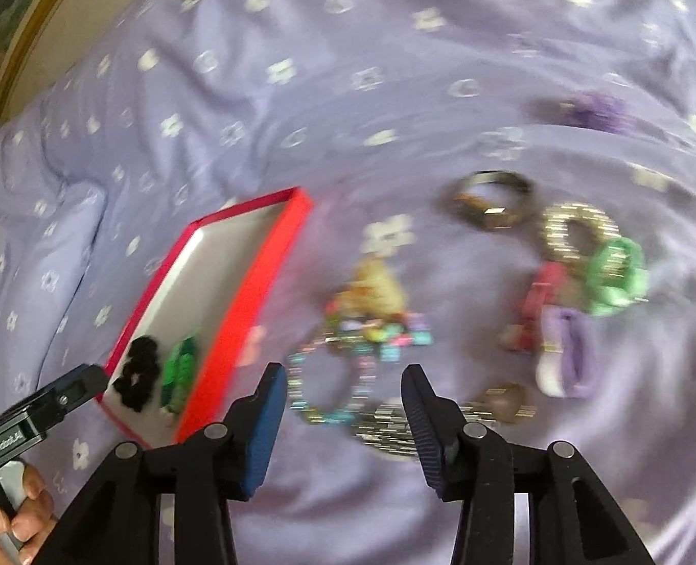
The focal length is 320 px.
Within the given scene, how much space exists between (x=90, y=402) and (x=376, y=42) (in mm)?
615

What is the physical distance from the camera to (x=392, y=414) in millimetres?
157

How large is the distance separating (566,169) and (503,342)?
0.160 meters

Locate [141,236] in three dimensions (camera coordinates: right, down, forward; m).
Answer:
(-0.369, -0.084, 0.471)

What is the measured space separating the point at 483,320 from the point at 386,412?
7.7 cm

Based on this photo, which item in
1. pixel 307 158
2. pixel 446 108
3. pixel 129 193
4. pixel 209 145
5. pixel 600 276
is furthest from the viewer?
pixel 129 193

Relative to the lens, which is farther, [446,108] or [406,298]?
[446,108]

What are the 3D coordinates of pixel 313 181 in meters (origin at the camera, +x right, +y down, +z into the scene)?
(-0.038, -0.113, 0.336)

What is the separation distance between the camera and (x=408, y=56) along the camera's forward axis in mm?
355

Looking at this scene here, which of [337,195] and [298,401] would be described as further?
[337,195]

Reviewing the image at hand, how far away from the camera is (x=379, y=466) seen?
0.140 meters

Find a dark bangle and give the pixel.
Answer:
[490,196]

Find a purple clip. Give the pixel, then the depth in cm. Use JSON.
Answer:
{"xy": [566, 352], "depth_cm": 12.4}

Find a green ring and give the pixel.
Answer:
(616, 274)

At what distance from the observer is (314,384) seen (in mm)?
189

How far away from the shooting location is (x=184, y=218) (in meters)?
0.435

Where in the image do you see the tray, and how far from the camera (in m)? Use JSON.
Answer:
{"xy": [252, 291], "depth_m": 0.245}

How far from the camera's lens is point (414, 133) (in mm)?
303

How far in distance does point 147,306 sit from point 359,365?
10.95 inches

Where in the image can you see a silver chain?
[391, 424]

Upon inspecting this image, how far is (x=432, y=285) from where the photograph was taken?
0.654 feet

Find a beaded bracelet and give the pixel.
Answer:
(329,389)

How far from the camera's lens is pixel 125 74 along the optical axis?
1.278ft
